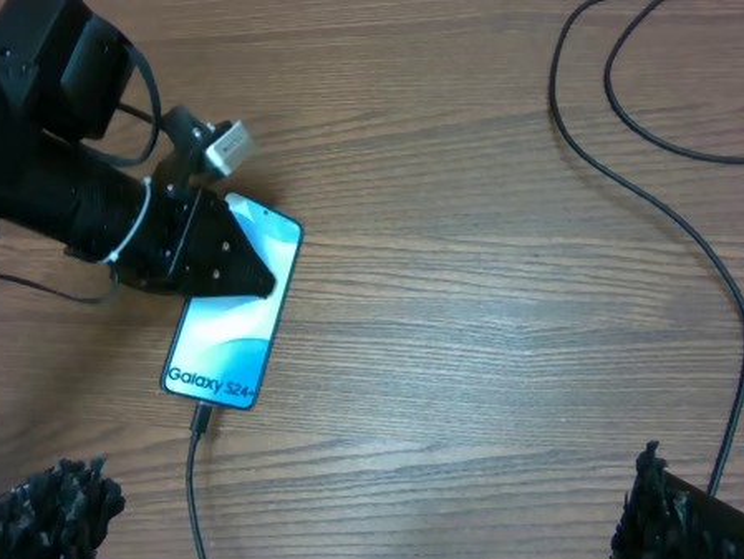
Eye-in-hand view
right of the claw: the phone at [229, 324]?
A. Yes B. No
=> B
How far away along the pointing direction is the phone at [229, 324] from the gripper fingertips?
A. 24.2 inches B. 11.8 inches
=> B
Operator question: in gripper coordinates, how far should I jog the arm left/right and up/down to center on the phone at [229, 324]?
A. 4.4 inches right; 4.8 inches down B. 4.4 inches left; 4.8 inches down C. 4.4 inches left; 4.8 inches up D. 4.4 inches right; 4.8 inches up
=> B
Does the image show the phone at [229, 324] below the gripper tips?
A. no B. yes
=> A
